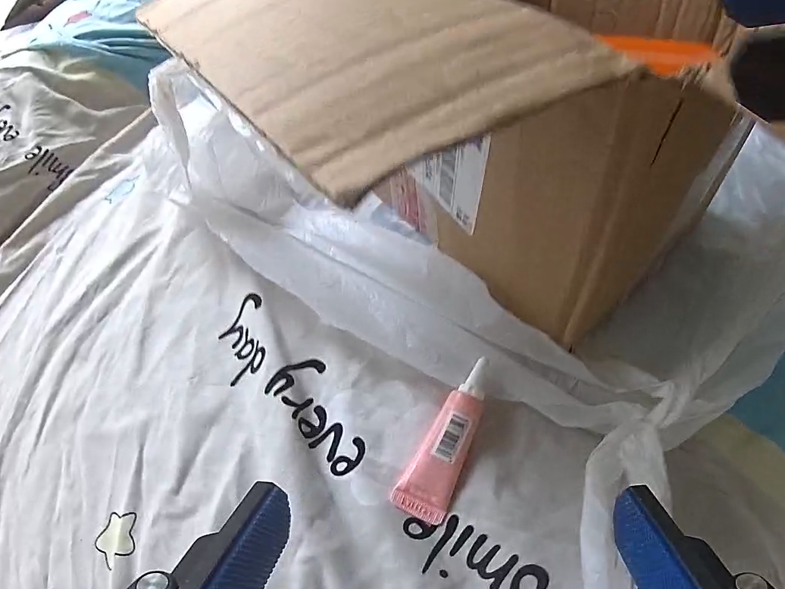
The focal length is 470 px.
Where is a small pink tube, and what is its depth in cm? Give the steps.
Pixel: (441, 448)
Edge pixels: (411, 515), (482, 397)
Size in pixels = sqrt((482 - 411)**2 + (515 - 397)**2) = 138 px
Actual size ~ 6.0 cm
Depth = focal length * actual size / size in pixels = 470 * 6.0 / 138 = 20.4 cm
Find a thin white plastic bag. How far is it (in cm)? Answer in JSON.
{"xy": [627, 474], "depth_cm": 18.3}
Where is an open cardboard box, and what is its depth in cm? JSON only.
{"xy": [544, 164], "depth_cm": 14.2}
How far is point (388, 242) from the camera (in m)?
0.238
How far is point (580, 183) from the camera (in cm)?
13.6
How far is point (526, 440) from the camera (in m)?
0.205
